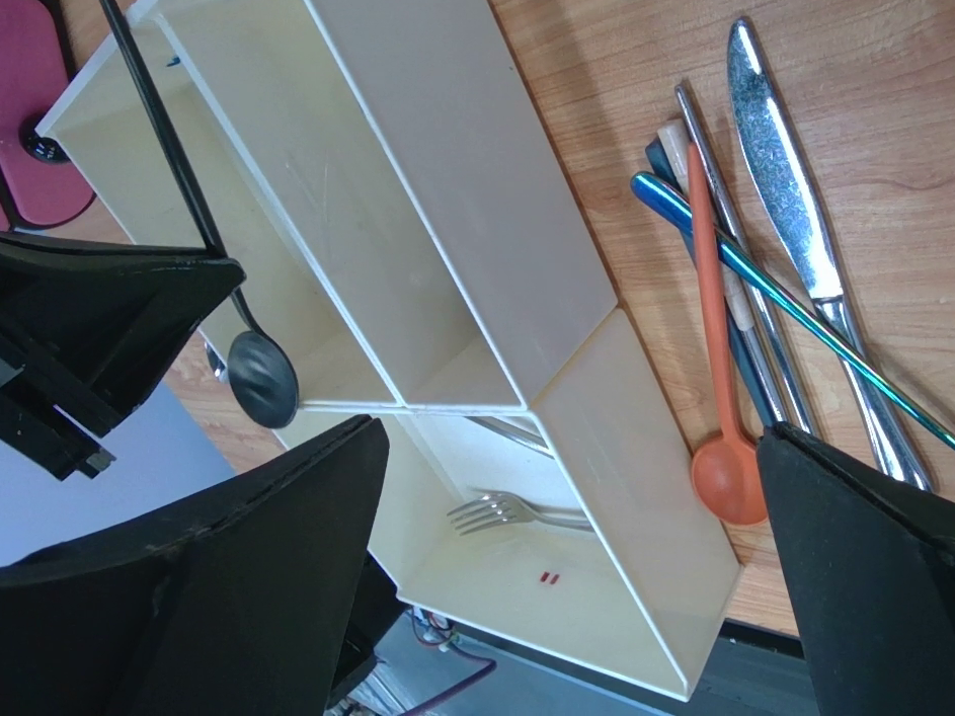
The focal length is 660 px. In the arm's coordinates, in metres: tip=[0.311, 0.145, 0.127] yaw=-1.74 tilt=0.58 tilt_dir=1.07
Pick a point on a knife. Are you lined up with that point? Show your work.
Knife: at (790, 215)
Where the gripper would land: (745, 218)
Error right in the image ≈ 0.015 m
Error up in the image ≈ 0.007 m
Image right, in the arm's axes = (cos(yaw), sin(yaw)) = (cos(-1.74), sin(-1.74)) = (-0.168, -0.986)
Image up, in the arm's axes = (-sin(yaw), cos(yaw)) = (0.986, -0.168)
Move = error right × image right + error up × image up = 0.015 × (-0.168, -0.986) + 0.007 × (0.986, -0.168) = (0.004, -0.016) m
Goal = tip + move = (0.311, 0.145) + (0.004, -0.016) = (0.315, 0.129) m
Length of the move = √(0.004² + (-0.016)²) = 0.016 m
Lined up (within 0.02 m)? 0.016 < 0.02, so yes
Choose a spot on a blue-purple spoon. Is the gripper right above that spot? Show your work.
Blue-purple spoon: at (845, 351)
Where the gripper would land: (745, 218)
Error right in the image ≈ 0.044 m
Error up in the image ≈ -0.036 m
Image right, in the arm's axes = (cos(yaw), sin(yaw)) = (cos(-1.74), sin(-1.74)) = (-0.168, -0.986)
Image up, in the arm's axes = (-sin(yaw), cos(yaw)) = (0.986, -0.168)
Move = error right × image right + error up × image up = 0.044 × (-0.168, -0.986) + (-0.036) × (0.986, -0.168) = (-0.043, -0.037) m
Goal = tip + move = (0.311, 0.145) + (-0.043, -0.037) = (0.268, 0.108) m
Length of the move = √((-0.043)² + (-0.037)²) = 0.057 m
Lined up (within 0.02 m)? 0.057 ≥ 0.02, so no
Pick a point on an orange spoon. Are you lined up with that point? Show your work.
Orange spoon: at (715, 337)
Where the gripper would land: (745, 218)
Error right in the image ≈ 0.000 m
Error up in the image ≈ -0.044 m
Image right, in the arm's axes = (cos(yaw), sin(yaw)) = (cos(-1.74), sin(-1.74)) = (-0.168, -0.986)
Image up, in the arm's axes = (-sin(yaw), cos(yaw)) = (0.986, -0.168)
Move = error right × image right + error up × image up = 0.000 × (-0.168, -0.986) + (-0.044) × (0.986, -0.168) = (-0.043, 0.007) m
Goal = tip + move = (0.311, 0.145) + (-0.043, 0.007) = (0.268, 0.152) m
Length of the move = √((-0.043)² + 0.007²) = 0.044 m
Lined up (within 0.02 m)? 0.044 ≥ 0.02, so no
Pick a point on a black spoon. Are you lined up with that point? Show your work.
Black spoon: at (262, 377)
Where the gripper would land: (745, 218)
Error right in the image ≈ -0.205 m
Error up in the image ≈ -0.109 m
Image right, in the arm's axes = (cos(yaw), sin(yaw)) = (cos(-1.74), sin(-1.74)) = (-0.168, -0.986)
Image up, in the arm's axes = (-sin(yaw), cos(yaw)) = (0.986, -0.168)
Move = error right × image right + error up × image up = -0.205 × (-0.168, -0.986) + (-0.109) × (0.986, -0.168) = (-0.073, 0.220) m
Goal = tip + move = (0.311, 0.145) + (-0.073, 0.220) = (0.238, 0.365) m
Length of the move = √((-0.073)² + 0.220²) = 0.232 m
Lined up (within 0.02 m)? 0.232 ≥ 0.02, so no
